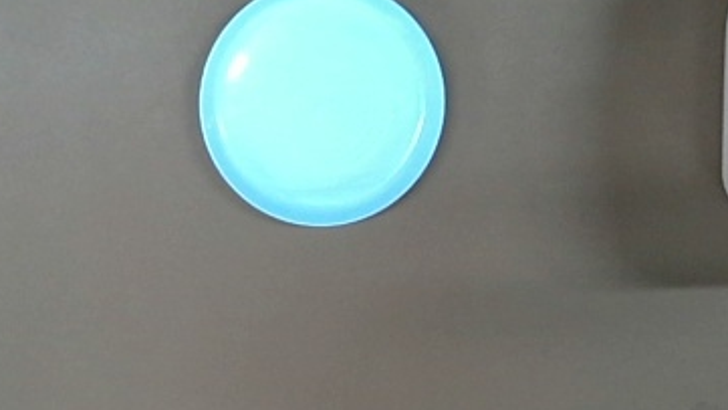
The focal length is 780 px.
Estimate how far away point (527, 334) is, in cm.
63.2
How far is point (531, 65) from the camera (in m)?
0.596
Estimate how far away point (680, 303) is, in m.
0.621
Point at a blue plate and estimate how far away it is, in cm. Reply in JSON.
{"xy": [321, 81], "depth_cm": 60.0}
